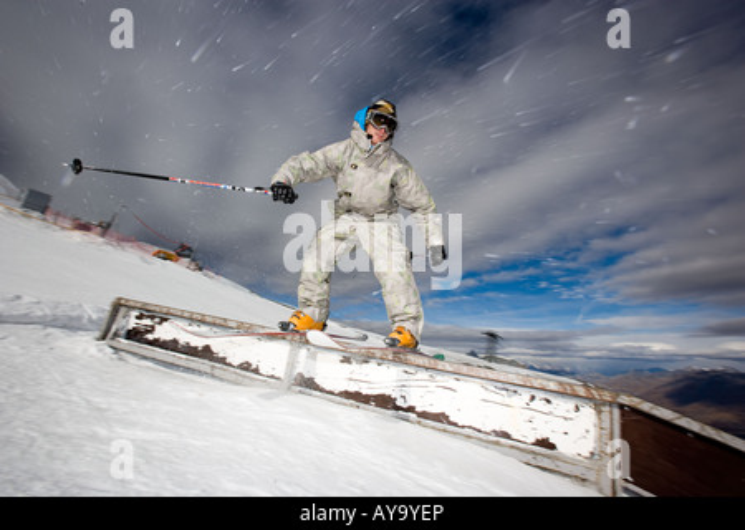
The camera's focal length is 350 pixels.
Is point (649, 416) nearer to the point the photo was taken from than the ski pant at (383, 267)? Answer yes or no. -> Yes
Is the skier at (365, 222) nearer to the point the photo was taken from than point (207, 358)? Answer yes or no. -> No
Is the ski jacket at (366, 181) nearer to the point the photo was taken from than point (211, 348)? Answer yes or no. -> No
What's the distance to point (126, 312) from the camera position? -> It's roughly 203.7 centimeters from the lens.
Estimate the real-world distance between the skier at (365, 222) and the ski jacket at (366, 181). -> Roughly 27.7 centimeters in a straight line.
